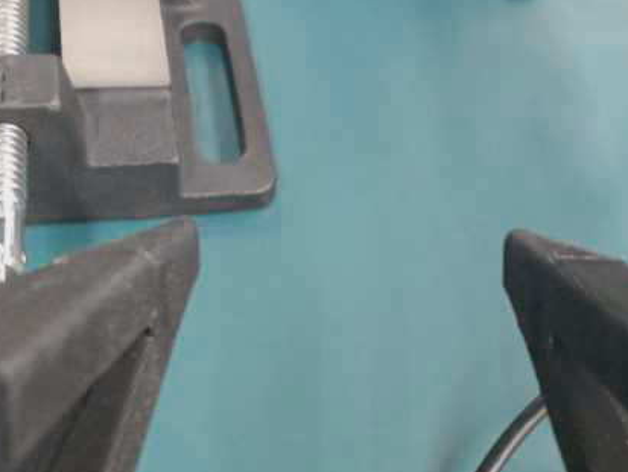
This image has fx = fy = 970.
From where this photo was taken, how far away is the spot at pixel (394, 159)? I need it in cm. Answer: 35.1
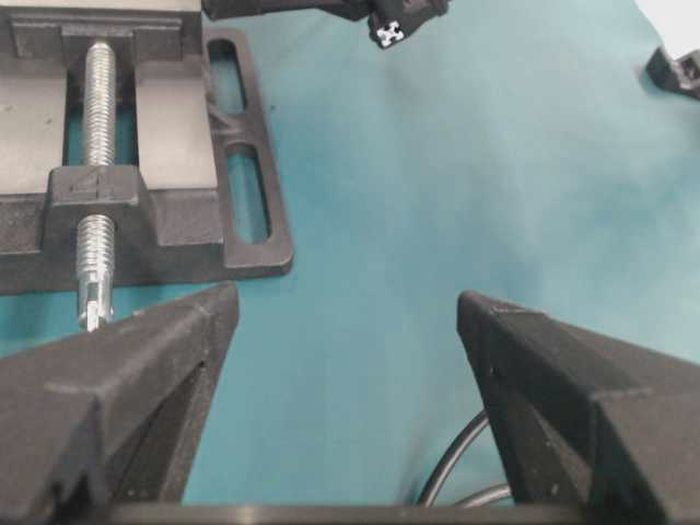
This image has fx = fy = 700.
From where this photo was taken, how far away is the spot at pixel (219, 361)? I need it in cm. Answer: 15.0
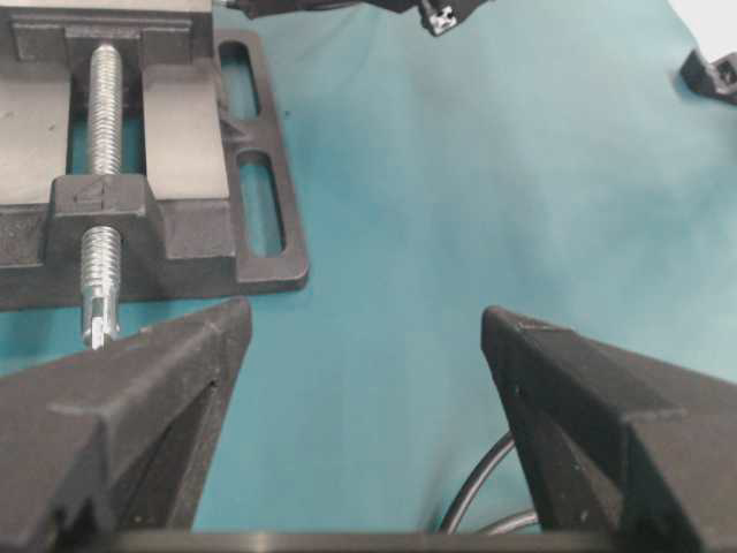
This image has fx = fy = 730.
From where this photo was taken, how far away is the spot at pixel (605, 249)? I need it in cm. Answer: 37.8
